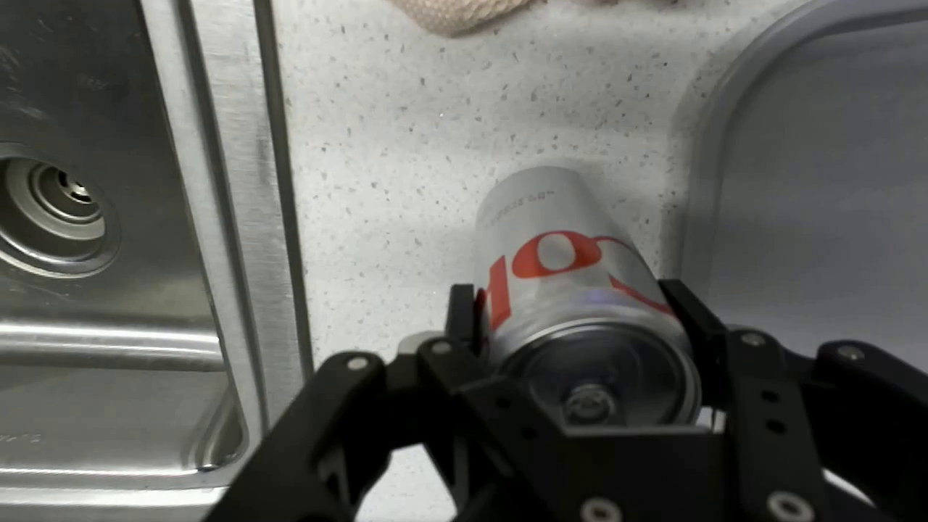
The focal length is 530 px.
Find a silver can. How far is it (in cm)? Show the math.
Position in the image: (568, 289)
Opposite edges: (481, 306), (660, 290)
Apparent size = √((660 − 481)² + (306 − 290)²) = 180 px
True size ≈ 4.9 cm
Distance from the camera = focal length × true size ÷ apparent size = 530 × 4.9 ÷ 180 = 14.4 cm
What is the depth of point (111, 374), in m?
0.437
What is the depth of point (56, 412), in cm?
40.8
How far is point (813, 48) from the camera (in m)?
0.217
